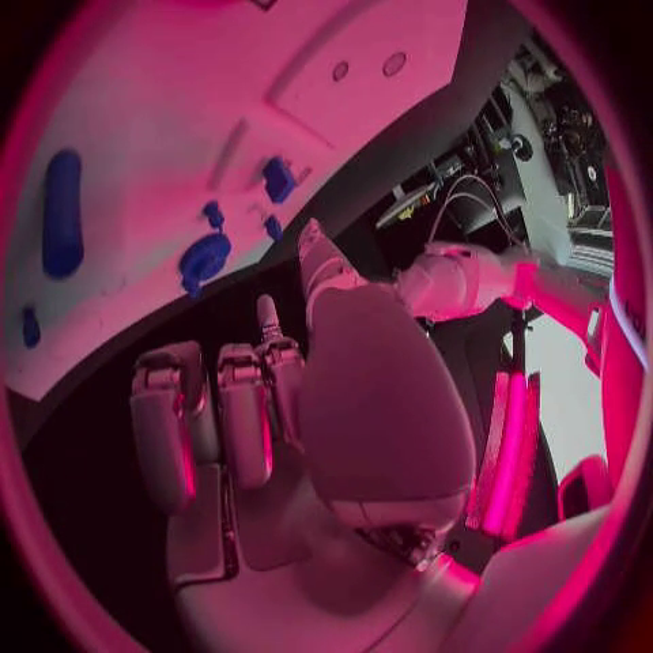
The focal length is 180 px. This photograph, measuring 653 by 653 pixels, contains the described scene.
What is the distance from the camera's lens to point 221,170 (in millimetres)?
99

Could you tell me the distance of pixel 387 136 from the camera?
19.1 cm

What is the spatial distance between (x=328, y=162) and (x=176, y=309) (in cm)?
28.5

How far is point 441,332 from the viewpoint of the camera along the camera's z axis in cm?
236.2

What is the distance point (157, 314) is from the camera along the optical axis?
20.2 centimetres

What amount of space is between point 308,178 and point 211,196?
115 mm

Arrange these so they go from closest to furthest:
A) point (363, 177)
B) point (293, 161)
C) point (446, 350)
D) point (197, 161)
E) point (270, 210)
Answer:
point (197, 161)
point (293, 161)
point (270, 210)
point (363, 177)
point (446, 350)

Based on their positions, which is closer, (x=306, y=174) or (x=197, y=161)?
(x=197, y=161)

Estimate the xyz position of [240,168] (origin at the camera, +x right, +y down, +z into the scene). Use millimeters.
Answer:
(-60, -93, 108)

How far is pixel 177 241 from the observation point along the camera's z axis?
126 mm

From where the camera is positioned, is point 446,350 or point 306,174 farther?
point 446,350

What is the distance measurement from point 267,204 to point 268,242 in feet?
0.371

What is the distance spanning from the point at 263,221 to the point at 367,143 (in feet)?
0.515

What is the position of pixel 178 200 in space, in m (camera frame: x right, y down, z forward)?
(-0.100, -0.070, 0.094)

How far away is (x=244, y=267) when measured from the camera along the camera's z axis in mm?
318

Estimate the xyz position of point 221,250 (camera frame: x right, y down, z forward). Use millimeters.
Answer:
(-107, -64, 172)

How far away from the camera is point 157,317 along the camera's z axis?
0.688ft

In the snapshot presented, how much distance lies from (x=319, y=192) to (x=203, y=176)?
18.8 centimetres

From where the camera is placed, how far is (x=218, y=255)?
172 mm

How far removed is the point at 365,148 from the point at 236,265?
244 millimetres

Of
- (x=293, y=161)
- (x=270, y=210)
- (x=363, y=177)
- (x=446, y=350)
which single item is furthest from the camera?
(x=446, y=350)

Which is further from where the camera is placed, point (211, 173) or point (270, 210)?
point (270, 210)

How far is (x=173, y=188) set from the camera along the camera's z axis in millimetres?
82
